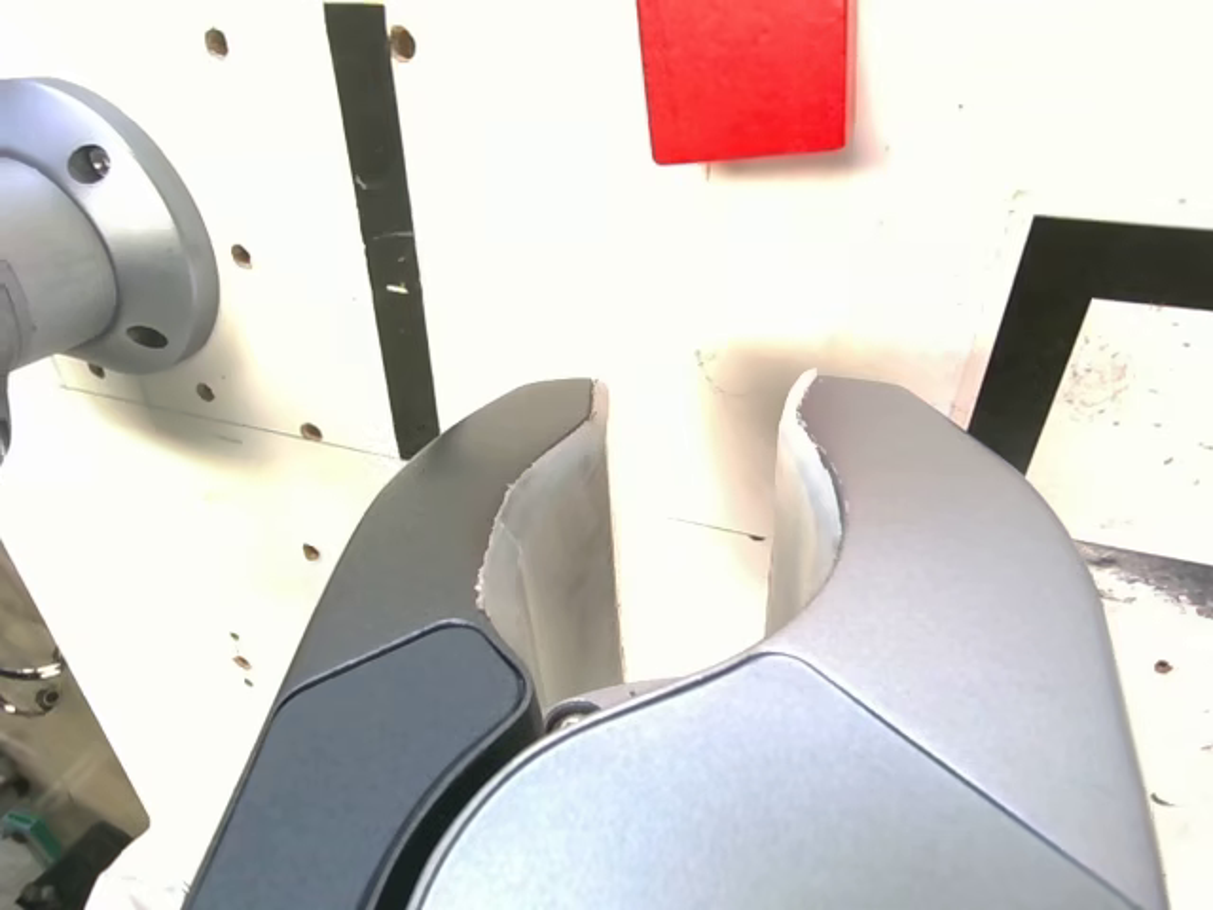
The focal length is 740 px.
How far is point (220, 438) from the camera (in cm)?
31.2
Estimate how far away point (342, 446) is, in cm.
29.0
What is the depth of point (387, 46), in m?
0.205
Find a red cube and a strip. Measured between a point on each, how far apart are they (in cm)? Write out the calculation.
Red cube: at (742, 78), depth ≈ 14.4 cm
Strip: at (389, 249), depth ≈ 23.8 cm
Difference in the image plane ≈ 9.6 cm
Depth difference = 23.8 − 14.4 = 9.4 cm
Total distance = √(difference in the image plane² + depth difference²) = √(9.6² + 9.4²) = 13.4 cm
